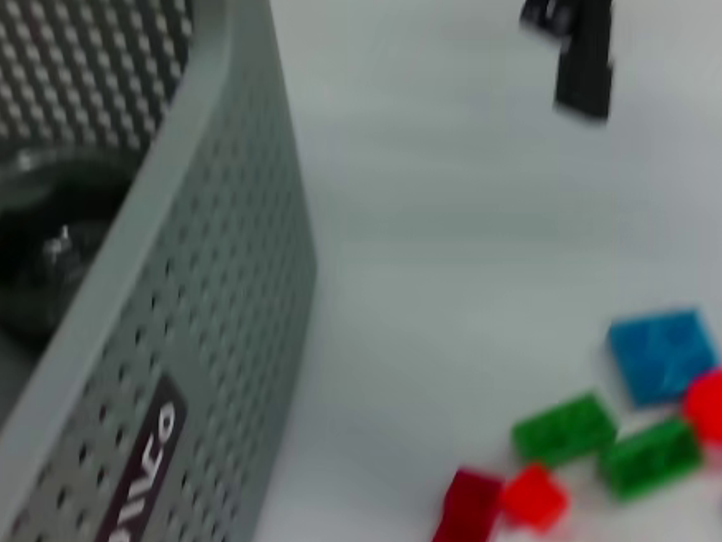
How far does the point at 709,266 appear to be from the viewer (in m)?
0.382

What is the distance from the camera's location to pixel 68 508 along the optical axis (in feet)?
0.668

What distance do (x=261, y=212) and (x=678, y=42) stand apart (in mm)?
252

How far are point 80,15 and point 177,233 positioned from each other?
164mm

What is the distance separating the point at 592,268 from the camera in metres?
0.388

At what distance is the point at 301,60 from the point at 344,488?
0.770 ft

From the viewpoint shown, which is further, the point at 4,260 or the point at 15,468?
the point at 4,260

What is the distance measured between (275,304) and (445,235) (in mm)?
106

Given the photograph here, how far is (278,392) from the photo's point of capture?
33.4 centimetres

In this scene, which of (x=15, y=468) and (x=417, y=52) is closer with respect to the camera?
(x=15, y=468)

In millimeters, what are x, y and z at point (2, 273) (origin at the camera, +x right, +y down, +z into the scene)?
(-138, 1, 386)

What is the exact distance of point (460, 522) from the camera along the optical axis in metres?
0.316

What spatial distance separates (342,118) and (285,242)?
0.465ft

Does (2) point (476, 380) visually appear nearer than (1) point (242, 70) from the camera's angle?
No

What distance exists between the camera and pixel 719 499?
1.059 feet

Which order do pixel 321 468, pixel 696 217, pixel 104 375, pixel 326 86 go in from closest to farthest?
pixel 104 375
pixel 321 468
pixel 696 217
pixel 326 86

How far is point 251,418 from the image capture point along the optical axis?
307 millimetres

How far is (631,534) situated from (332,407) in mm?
109

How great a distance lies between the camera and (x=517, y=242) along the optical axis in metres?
0.401

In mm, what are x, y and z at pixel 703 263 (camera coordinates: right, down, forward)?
(128, -3, 383)

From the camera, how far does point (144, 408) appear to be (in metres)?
0.231

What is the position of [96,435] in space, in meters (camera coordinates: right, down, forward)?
(-0.056, 0.035, 0.212)

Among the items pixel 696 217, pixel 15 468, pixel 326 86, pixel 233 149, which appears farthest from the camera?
pixel 326 86
